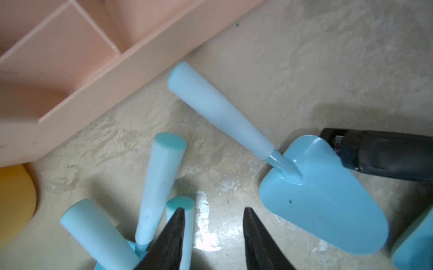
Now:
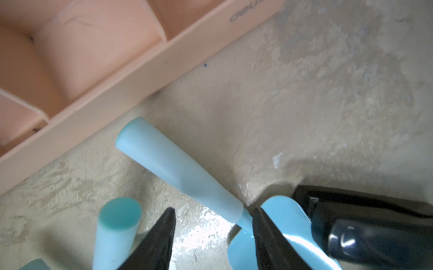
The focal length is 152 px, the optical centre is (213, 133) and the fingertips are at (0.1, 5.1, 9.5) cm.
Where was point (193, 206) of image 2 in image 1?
[226, 151]
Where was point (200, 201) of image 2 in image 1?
[235, 136]
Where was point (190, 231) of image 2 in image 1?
[223, 175]
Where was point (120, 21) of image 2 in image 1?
out of view
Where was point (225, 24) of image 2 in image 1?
out of view
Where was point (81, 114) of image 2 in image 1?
[144, 51]
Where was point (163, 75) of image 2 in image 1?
[206, 27]
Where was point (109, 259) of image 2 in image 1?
[159, 181]
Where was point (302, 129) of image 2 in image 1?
[326, 77]
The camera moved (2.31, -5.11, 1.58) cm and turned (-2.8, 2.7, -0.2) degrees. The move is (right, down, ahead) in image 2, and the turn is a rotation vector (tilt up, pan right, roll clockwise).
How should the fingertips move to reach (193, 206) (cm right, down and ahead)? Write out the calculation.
Same point in image 1: (226, 151)
Lens distortion: small
With the camera's turn undone = (226, 151) rotated by (2.8, -2.7, 0.2) degrees = (219, 143)
Shift in y = 143 - 206 = -63 px
Pixels from centre = 143 - 133 = 10 px
Depth = (focal length · move down - pixels from centre · move ahead) / shift = (152 · (-5.11) - 10 · 1.58) / (-63) = (-776.72 - 15.8) / (-63) = -792.52 / (-63) = 12.6 cm
Right of the camera ≈ -1.7 cm
Down from the camera ≈ 5.6 cm
From the fingertips = (right, down, depth) - fingertips = (-1.7, 5.6, 12.6) - (0.1, 5.1, 9.5) = (-1.8, 0.5, 3.1) cm
Would the fingertips close on that exact spot? no
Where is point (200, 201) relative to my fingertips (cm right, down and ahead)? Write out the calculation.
Same point in image 1: (235, 136)
Lens distortion: small
With the camera's turn undone = (235, 136) rotated by (2.8, -2.7, 0.2) degrees = (228, 129)
Shift in y = 129 - 201 = -72 px
Pixels from centre = 129 - 133 = -4 px
Depth = (focal length · move down - pixels from centre · move ahead) / shift = (152 · (-5.11) - (-4) · 1.58) / (-72) = (-776.72 - (-6.32)) / (-72) = -770.4 / (-72) = 10.7 cm
Right of the camera ≈ -1.0 cm
Down from the camera ≈ 4.4 cm
From the fingertips = (right, down, depth) - fingertips = (-1.0, 4.4, 10.7) - (0.1, 5.1, 9.5) = (-1.1, -0.7, 1.2) cm
Would the fingertips close on that exact spot? maybe
